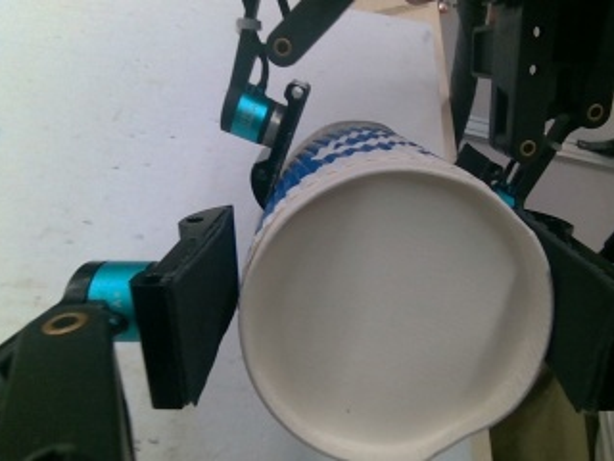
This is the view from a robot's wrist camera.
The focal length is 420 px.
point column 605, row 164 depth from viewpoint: 111.8cm.
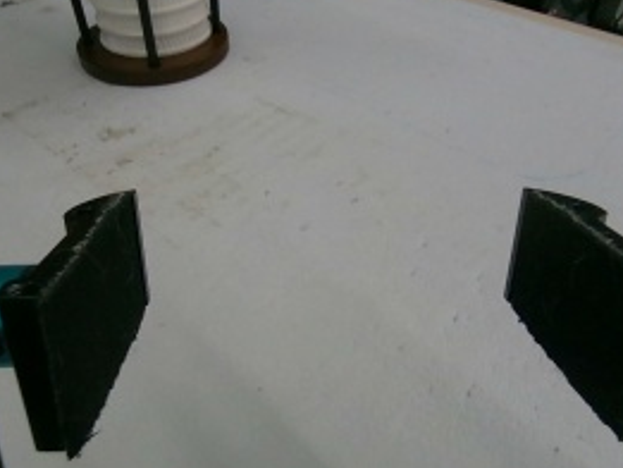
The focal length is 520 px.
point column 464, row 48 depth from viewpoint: 39.2cm.
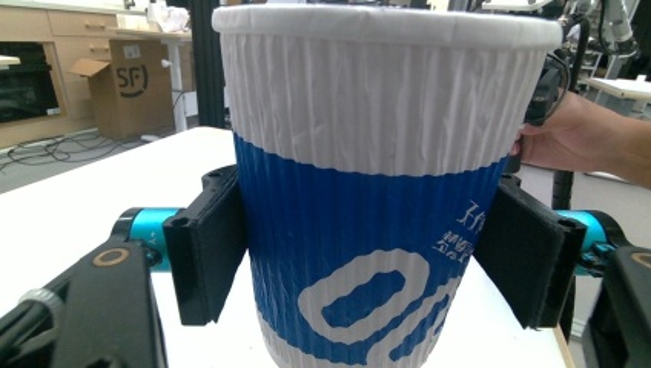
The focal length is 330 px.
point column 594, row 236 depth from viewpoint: 7.6cm.
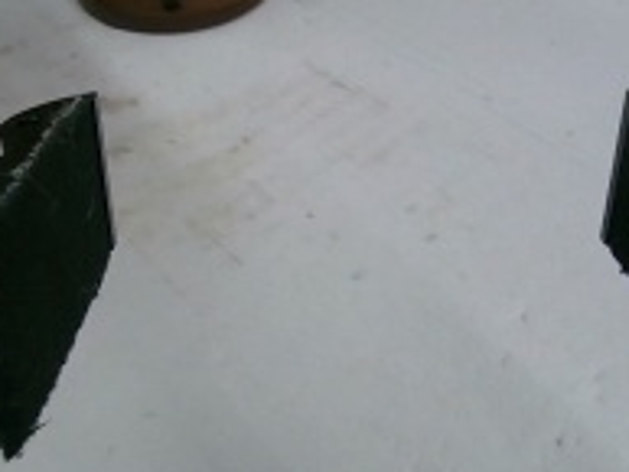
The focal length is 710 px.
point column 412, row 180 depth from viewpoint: 27.4cm.
